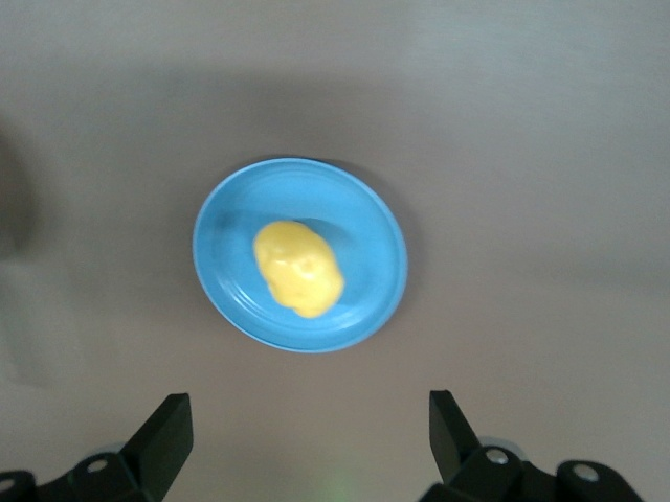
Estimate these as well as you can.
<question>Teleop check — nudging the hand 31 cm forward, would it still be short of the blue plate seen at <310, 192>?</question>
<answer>no</answer>
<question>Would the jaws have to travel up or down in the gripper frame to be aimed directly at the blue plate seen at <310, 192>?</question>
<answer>up</answer>
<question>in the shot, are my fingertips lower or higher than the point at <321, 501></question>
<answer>higher</answer>
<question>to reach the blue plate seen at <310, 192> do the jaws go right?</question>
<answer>no</answer>
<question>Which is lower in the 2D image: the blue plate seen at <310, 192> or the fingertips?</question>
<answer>the fingertips</answer>
